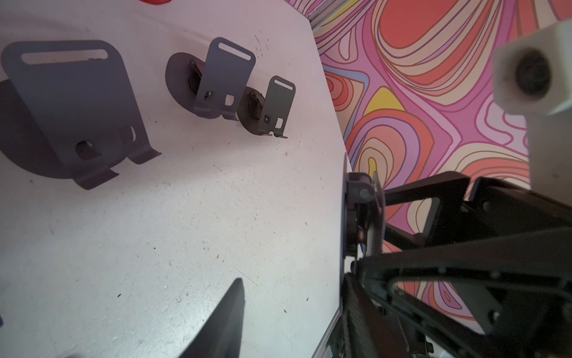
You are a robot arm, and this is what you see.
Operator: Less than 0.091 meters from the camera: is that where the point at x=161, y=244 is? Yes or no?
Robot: No
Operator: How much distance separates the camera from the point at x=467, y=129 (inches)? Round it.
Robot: I'd say 20 inches.
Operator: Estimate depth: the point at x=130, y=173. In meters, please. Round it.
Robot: 0.20 meters, roughly.
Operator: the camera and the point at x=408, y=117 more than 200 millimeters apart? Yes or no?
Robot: Yes
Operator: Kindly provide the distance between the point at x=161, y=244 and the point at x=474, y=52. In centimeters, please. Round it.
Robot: Approximately 73 centimeters.
